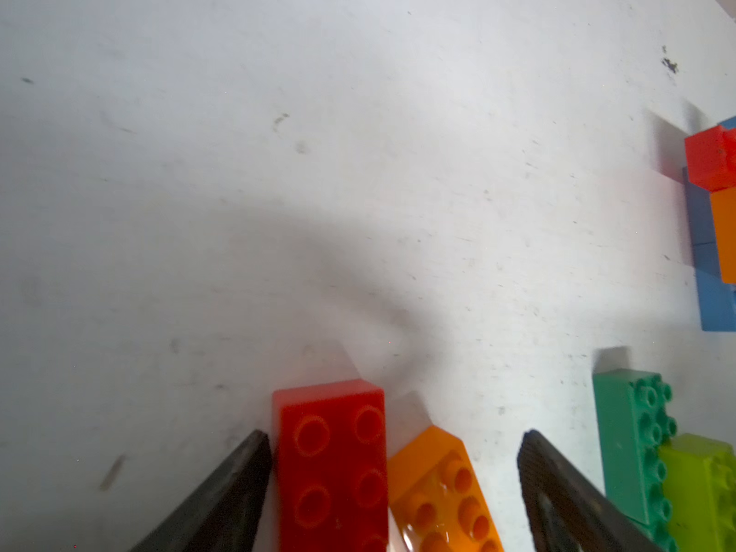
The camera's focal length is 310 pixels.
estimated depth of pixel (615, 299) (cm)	17.8
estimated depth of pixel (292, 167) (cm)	11.3
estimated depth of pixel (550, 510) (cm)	7.8
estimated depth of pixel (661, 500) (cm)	14.0
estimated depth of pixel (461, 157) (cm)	14.3
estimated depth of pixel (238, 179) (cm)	10.6
